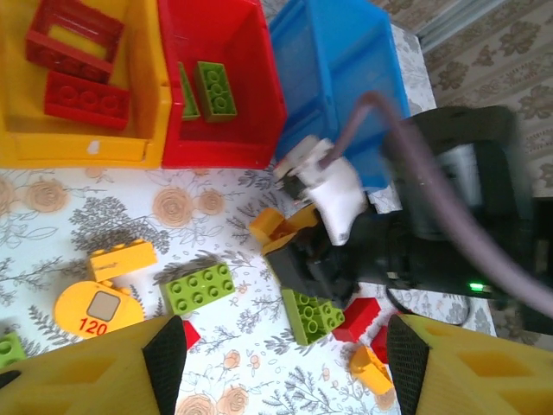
Question: Tell me the name of whichever is farther from the gripper's fingertips, the red studded plastic brick @ (73, 98) or the lime green lego @ (206, 285).
Answer: the red studded plastic brick

Question: Identify which of the red plastic bin @ (225, 32) and the floral table cover @ (60, 213) is closer to the gripper's fingertips.
Answer: the floral table cover

